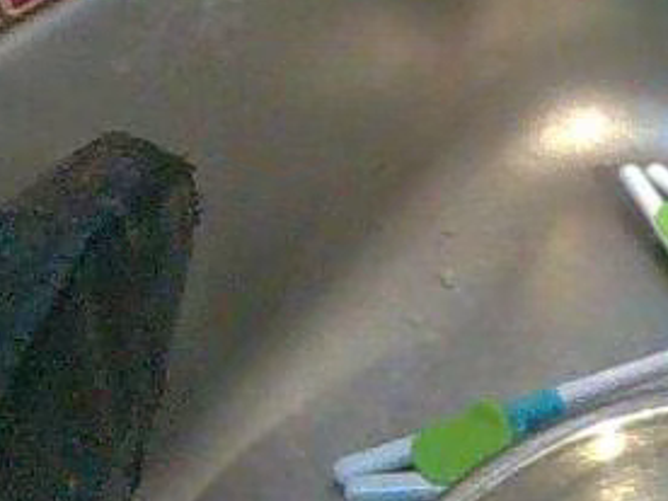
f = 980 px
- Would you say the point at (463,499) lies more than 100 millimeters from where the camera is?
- Yes
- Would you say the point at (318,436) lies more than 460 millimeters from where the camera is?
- No
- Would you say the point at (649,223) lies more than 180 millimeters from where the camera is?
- Yes
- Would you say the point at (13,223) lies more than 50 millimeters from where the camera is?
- Yes
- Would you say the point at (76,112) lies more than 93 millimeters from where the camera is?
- Yes
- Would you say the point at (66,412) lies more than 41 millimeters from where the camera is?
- Yes
